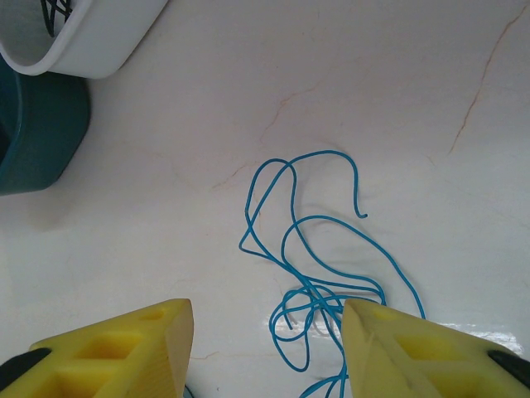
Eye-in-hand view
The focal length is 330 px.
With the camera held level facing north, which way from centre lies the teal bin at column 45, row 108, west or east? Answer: West
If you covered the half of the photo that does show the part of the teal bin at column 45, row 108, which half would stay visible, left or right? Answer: Right
